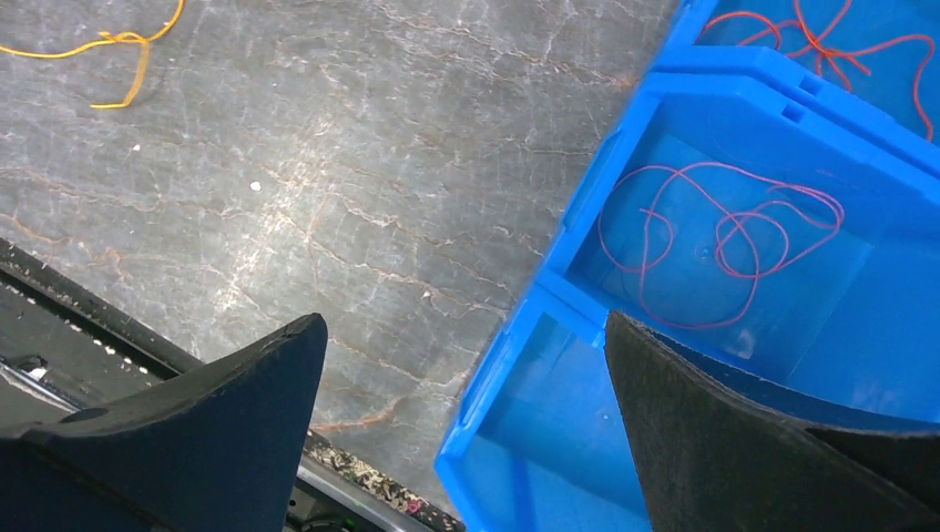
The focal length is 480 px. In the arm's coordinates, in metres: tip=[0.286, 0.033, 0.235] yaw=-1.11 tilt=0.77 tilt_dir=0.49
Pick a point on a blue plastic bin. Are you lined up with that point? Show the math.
Blue plastic bin: pixel (537, 473)
Spot straight below the gripper: (473, 256)
Gap right in the image ≈ 0.051 m
Gap up in the image ≈ -0.174 m
Image right, in the arm's axes = (cos(yaw), sin(yaw)) = (cos(-1.11), sin(-1.11)) = (0.445, -0.896)
Image up, in the arm's axes = (-sin(yaw), cos(yaw)) = (0.896, 0.445)
Move = gap right · image right + gap up · image up = 0.051 · (0.445, -0.896) + (-0.174) · (0.896, 0.445) = (-0.133, -0.123) m
Goal = tip + move = (0.286, 0.033) + (-0.133, -0.123) = (0.153, -0.090) m
Length of the move = √((-0.133)² + (-0.123)²) = 0.181 m
Lined up (within 0.02 m)? 0.181 ≥ 0.02, so no
